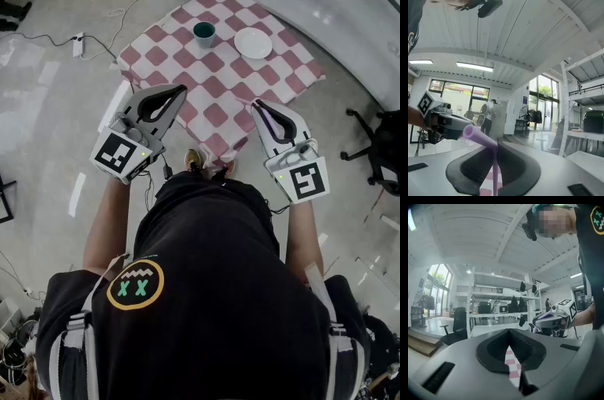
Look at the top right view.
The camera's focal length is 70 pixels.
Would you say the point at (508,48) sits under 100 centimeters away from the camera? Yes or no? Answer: No.
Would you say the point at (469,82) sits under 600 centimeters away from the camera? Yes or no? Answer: Yes.
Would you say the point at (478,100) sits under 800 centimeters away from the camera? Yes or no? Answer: Yes.
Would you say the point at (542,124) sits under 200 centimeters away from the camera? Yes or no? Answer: No.
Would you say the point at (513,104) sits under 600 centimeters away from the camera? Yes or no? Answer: Yes.
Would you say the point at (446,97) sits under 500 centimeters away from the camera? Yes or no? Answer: Yes.
